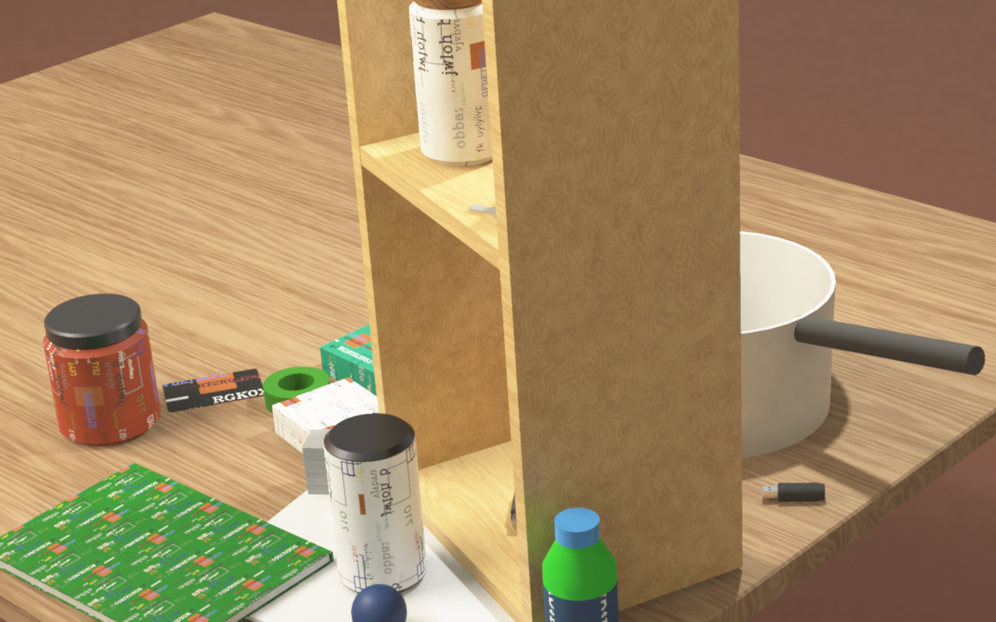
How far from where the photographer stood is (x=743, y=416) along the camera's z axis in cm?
158.2

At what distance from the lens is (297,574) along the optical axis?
1.467 m

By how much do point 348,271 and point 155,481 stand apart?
0.430 meters

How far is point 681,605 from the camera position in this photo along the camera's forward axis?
1.421m

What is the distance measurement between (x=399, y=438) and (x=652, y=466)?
182mm

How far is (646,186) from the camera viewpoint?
4.217 ft

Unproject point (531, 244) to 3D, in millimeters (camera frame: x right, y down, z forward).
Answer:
(22, -42, 1260)

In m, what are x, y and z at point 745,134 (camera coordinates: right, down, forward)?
(0.531, -0.379, 4.233)

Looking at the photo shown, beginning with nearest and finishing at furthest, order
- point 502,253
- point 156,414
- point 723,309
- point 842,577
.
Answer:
point 502,253
point 723,309
point 156,414
point 842,577

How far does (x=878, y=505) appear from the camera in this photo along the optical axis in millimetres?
1541

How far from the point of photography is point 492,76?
47.58 inches

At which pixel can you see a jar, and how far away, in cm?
(101, 369), 164.4 cm

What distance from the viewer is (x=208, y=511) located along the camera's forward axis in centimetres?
155.2

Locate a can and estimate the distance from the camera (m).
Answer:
[376,501], 1.409 m

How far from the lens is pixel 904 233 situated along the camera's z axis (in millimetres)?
1969

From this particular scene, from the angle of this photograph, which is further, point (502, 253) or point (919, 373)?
point (919, 373)

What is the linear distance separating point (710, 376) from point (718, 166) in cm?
15.6

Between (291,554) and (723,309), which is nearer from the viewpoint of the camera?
(723,309)

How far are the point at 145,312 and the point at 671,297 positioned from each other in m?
0.740
